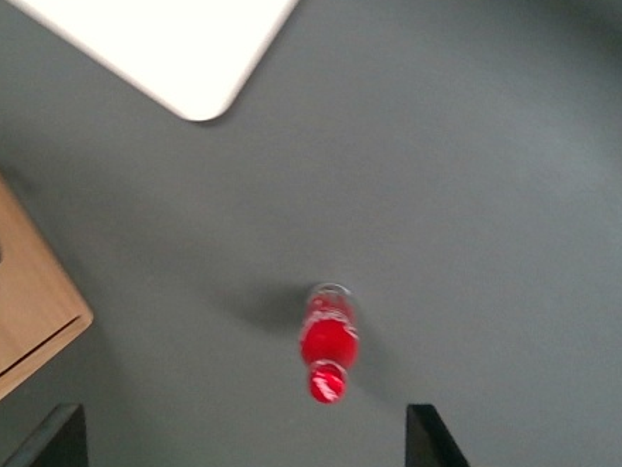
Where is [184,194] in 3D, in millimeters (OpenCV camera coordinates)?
(-139, -43, 591)

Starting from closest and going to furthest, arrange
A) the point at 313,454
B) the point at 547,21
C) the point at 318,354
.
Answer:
the point at 318,354 → the point at 547,21 → the point at 313,454

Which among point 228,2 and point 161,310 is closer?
point 228,2

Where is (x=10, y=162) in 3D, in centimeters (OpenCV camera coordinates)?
(-33.9, -8.1, 58.9)

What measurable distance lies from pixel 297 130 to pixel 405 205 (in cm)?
13.9

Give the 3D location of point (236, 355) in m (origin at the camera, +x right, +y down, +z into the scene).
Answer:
(-0.086, 0.141, 0.627)

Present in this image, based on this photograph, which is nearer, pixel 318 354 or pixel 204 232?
pixel 318 354

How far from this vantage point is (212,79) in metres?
0.564

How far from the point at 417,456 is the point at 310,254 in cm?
47.3

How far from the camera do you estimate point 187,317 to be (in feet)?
2.033

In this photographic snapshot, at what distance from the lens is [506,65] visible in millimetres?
555

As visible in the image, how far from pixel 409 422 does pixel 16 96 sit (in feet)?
1.938

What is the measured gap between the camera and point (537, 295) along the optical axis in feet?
1.976

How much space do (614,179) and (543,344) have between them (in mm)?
190

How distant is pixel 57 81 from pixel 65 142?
6.6 cm

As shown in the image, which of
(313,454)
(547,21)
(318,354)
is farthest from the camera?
(313,454)

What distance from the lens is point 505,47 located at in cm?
55.1

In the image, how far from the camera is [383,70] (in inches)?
21.99

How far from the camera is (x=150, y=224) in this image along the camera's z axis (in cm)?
59.9

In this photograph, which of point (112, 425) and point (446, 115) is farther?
point (112, 425)

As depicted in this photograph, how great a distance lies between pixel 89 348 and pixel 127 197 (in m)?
0.191

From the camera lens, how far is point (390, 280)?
0.604 m

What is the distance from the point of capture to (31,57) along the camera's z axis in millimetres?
564
